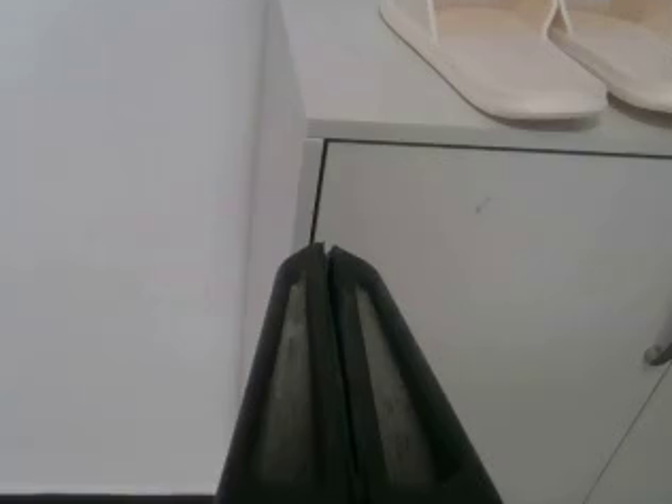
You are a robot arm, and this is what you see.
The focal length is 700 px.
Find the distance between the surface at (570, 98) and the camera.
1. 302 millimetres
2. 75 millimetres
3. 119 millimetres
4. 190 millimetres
1
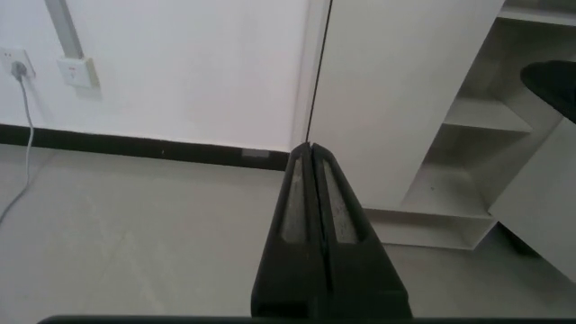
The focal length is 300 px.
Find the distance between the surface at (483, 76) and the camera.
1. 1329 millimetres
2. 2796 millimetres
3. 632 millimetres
3
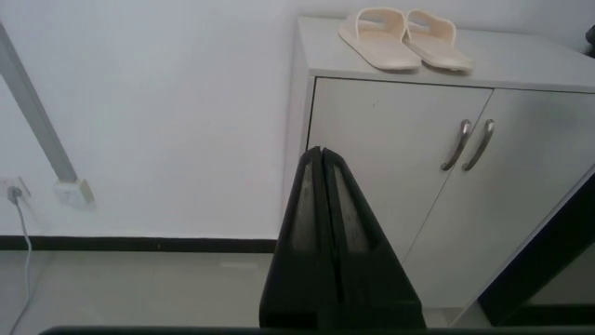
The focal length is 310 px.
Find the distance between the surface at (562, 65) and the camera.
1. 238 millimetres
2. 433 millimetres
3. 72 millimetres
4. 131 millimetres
2
